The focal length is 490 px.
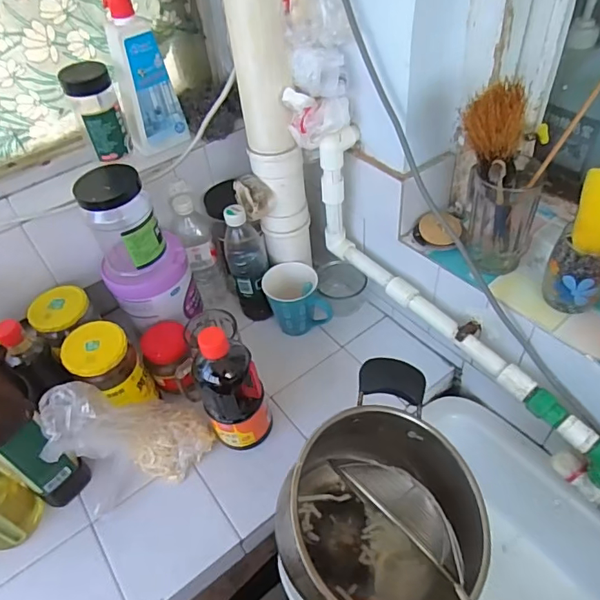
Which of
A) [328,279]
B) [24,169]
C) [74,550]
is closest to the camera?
[74,550]

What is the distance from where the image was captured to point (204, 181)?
818 millimetres

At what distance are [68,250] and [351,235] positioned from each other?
44.6cm

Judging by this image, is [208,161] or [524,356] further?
[208,161]

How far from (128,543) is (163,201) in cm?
50.3

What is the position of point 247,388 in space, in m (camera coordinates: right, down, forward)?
(-0.071, 0.119, 0.661)

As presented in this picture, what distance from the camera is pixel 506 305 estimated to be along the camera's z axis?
2.043ft

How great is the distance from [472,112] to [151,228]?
17.26 inches

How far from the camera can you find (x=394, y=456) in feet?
2.088

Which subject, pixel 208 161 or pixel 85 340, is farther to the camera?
pixel 208 161

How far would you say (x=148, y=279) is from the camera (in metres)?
0.728

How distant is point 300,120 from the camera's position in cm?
64.8

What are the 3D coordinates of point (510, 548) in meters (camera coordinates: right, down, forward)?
(0.329, 0.388, 0.762)

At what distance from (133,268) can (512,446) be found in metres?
0.614

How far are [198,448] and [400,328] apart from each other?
39.0 centimetres

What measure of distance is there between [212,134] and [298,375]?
1.371 feet

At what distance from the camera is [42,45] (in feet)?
2.203

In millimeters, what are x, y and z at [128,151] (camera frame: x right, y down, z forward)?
(-263, -227, 748)

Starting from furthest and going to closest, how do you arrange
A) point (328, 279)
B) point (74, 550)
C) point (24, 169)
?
point (328, 279)
point (24, 169)
point (74, 550)

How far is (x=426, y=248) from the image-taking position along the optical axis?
0.697 metres

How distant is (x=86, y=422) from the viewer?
0.573m

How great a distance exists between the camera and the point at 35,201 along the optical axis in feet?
2.346

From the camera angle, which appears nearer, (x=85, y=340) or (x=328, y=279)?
(x=85, y=340)
